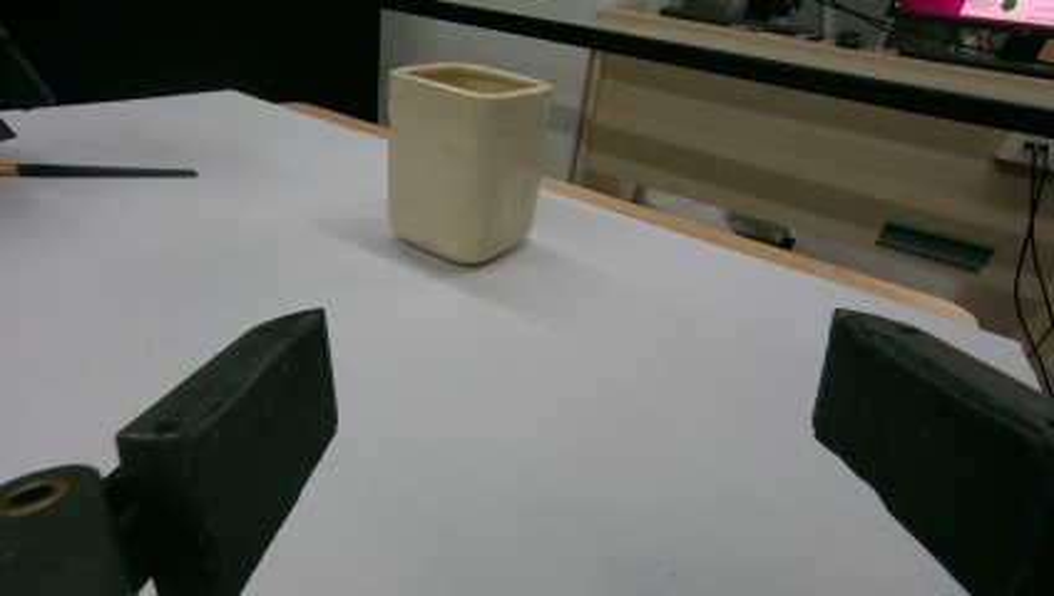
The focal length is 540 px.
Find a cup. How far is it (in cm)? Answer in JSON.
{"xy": [466, 162], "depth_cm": 30.1}
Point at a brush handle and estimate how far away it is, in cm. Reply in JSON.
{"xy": [100, 170], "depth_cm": 39.6}
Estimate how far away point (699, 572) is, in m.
0.179
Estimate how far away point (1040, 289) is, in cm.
112.8
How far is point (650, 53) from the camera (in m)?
1.077
